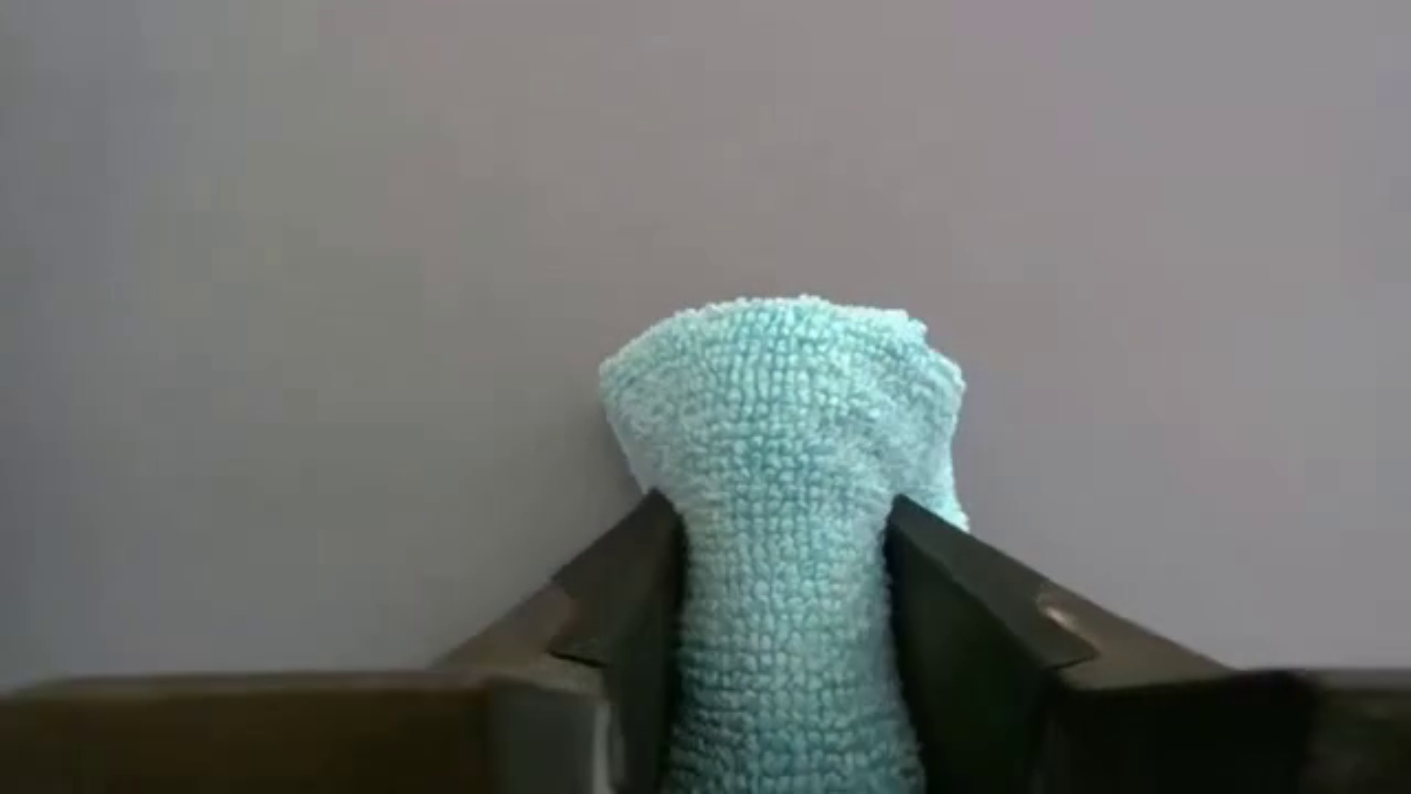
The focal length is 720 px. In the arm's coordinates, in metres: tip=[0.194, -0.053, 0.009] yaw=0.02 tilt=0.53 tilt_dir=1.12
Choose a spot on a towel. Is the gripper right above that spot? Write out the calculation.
Towel: pixel (788, 519)
Spot straight below the gripper: (777, 528)
Gap right in the picture ≈ -0.005 m
Gap up in the picture ≈ 0.002 m
Picture right, in the arm's axes = (cos(yaw), sin(yaw)) = (cos(0.02), sin(0.02)) = (1.000, 0.020)
Picture up, in the arm's axes = (-sin(yaw), cos(yaw)) = (-0.020, 1.000)
Move = gap right × picture right + gap up × picture up = -0.005 × (1.000, 0.020) + 0.002 × (-0.020, 1.000) = (-0.005, 0.002) m
Goal = tip + move = (0.194, -0.053) + (-0.005, 0.002) = (0.189, -0.051) m
Length of the move = √((-0.005)² + 0.002²) = 0.005 m
Lined up (within 0.02 m)? 0.005 < 0.02, so yes
